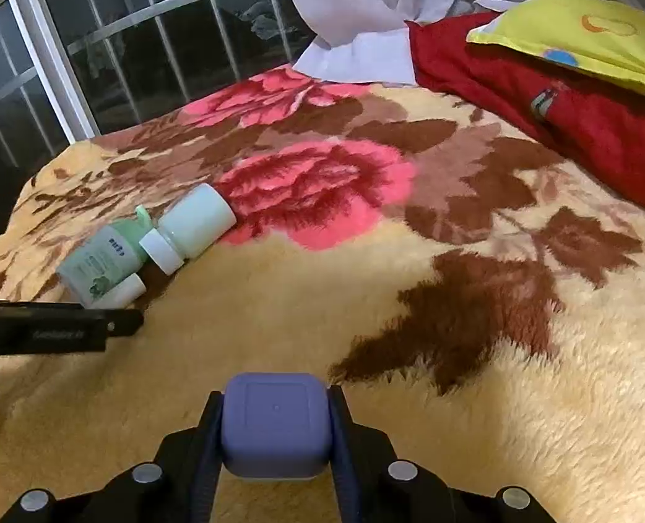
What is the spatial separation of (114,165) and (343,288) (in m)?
0.444

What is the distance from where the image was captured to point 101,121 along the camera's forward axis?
2.186 feet

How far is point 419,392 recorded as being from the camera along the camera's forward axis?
0.438 feet

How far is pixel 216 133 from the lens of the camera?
0.480 m

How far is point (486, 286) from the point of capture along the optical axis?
174 mm

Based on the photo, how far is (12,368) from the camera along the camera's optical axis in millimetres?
216

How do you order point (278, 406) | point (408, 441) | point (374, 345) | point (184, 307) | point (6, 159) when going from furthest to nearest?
point (6, 159)
point (184, 307)
point (374, 345)
point (408, 441)
point (278, 406)

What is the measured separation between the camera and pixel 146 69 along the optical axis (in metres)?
0.633

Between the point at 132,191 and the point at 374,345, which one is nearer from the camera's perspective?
the point at 374,345

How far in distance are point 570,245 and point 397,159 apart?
17.9cm

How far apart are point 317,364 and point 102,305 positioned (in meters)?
0.177

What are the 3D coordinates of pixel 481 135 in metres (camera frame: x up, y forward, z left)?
(0.130, 0.349, -0.163)

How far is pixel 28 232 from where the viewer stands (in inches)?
16.05

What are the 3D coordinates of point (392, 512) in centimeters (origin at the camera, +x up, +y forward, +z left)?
(-4.9, 6.3, -1.6)

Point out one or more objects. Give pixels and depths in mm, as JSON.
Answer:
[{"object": "small purple box", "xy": [275, 425], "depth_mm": 94}]

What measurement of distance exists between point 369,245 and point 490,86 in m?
0.285

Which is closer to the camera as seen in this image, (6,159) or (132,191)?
(132,191)

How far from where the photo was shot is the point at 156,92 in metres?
0.668
